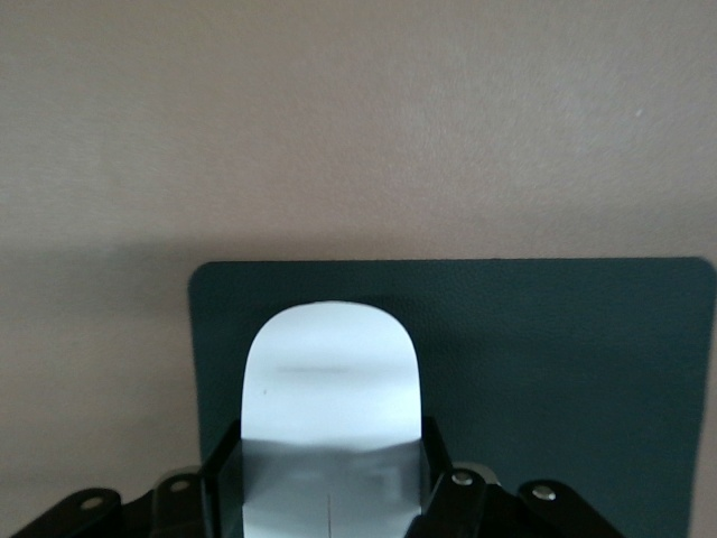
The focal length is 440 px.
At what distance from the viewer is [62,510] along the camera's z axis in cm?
10.2

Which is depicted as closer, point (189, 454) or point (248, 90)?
point (248, 90)

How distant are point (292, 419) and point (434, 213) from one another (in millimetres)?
89

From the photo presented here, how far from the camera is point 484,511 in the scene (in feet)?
0.346

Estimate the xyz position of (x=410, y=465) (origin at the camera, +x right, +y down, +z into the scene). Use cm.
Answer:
(1.5, 6.1, 13.7)

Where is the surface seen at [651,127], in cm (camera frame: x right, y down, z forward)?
(10.8, -5.5, 16.1)

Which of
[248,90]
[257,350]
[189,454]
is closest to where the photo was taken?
[257,350]

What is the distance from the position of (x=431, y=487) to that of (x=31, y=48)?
0.653 feet

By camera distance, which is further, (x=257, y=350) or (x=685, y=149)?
(x=685, y=149)

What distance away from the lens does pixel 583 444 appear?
182 millimetres

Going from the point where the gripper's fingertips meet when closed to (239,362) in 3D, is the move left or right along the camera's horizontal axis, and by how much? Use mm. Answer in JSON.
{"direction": "left", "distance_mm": 39}

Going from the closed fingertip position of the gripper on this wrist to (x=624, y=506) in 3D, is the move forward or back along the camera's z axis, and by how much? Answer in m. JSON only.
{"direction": "forward", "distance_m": 0.022}

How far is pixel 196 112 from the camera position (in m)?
0.159

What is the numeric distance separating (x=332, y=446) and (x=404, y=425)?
0.078 feet

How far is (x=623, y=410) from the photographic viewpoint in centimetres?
17.9

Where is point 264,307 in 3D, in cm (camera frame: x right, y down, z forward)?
(-3.8, 1.3, 17.1)

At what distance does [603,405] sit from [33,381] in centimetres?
23.5

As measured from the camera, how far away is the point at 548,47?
156 mm

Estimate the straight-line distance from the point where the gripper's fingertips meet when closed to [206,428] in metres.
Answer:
0.056

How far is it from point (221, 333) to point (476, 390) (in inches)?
4.16

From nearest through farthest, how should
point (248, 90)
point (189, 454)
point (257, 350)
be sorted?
point (257, 350) → point (248, 90) → point (189, 454)

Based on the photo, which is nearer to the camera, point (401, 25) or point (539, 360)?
point (401, 25)

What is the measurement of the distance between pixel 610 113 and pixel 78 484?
261mm

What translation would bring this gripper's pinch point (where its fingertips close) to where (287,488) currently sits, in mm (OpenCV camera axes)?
(-13, 5, -28)

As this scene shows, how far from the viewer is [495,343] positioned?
17.4 cm

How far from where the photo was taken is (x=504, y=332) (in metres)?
0.173

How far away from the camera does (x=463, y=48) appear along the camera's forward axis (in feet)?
0.510
